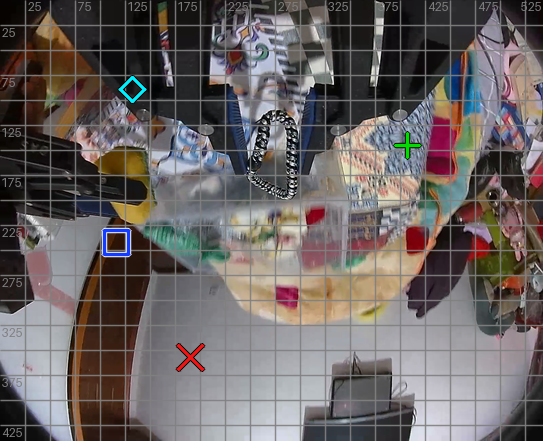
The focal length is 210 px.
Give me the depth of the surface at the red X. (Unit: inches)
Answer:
About 56.2 inches
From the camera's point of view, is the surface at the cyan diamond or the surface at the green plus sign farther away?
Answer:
The surface at the green plus sign
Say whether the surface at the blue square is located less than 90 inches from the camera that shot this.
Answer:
Yep
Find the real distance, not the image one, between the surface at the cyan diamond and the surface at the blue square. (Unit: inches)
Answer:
About 82.4 inches
